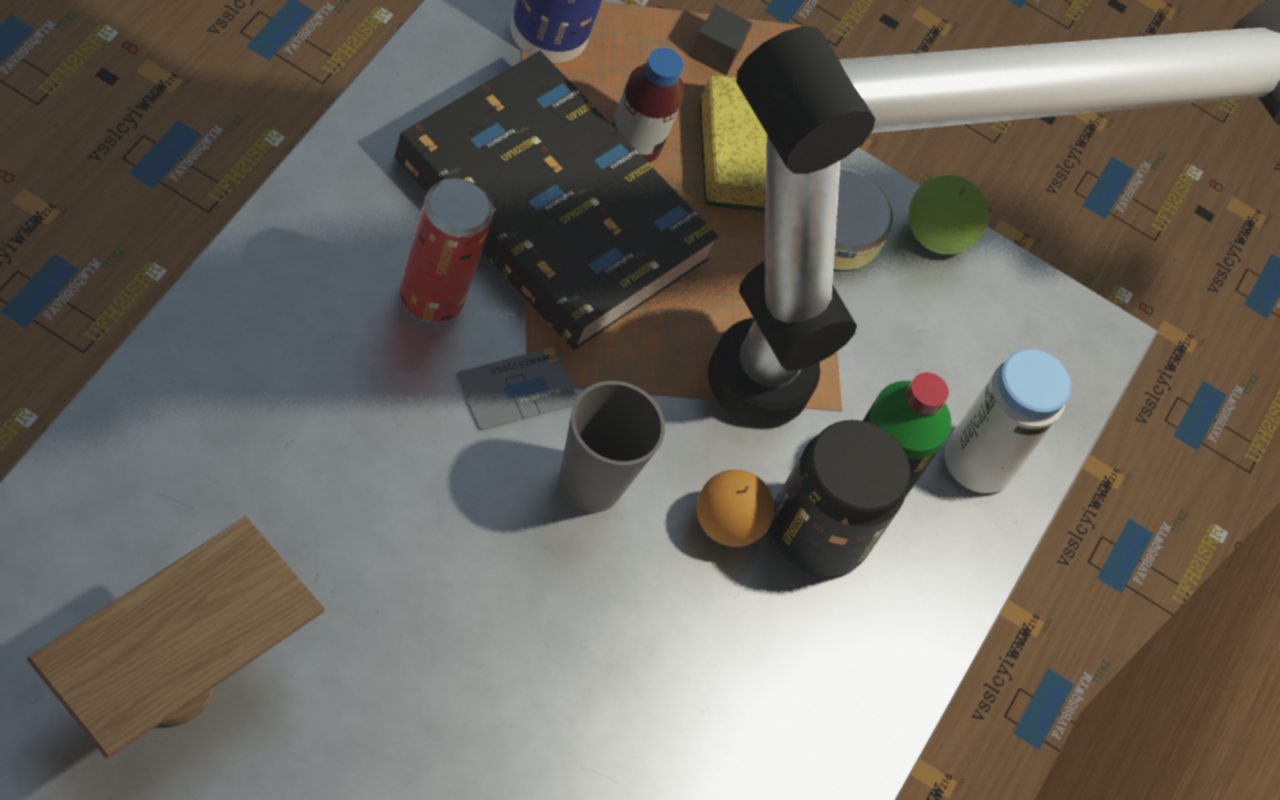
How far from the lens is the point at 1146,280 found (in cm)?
303.1

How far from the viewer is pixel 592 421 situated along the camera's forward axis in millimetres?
1978

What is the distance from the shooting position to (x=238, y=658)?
1770 millimetres

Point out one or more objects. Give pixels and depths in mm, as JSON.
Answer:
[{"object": "card", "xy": [516, 388], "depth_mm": 2035}, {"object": "cup", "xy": [612, 435], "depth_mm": 1994}]

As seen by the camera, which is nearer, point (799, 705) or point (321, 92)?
point (799, 705)

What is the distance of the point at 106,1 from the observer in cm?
288.5

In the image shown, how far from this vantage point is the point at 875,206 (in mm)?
2166

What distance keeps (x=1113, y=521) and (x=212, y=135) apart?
1.081m

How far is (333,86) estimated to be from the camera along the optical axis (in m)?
2.899

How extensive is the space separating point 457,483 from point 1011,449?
435 mm

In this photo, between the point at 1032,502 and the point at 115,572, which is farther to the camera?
the point at 1032,502

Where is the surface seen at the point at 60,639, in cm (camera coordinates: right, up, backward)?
(-39.3, -16.3, -174.7)

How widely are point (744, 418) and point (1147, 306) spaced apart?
1.085 metres

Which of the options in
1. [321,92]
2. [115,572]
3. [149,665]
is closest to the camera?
[149,665]

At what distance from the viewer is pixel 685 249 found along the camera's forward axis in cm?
209.8

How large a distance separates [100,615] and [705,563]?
48.3 cm

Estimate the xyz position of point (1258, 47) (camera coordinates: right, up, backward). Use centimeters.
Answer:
(44.5, 25.4, -185.3)

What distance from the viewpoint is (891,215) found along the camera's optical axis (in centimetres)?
216.7
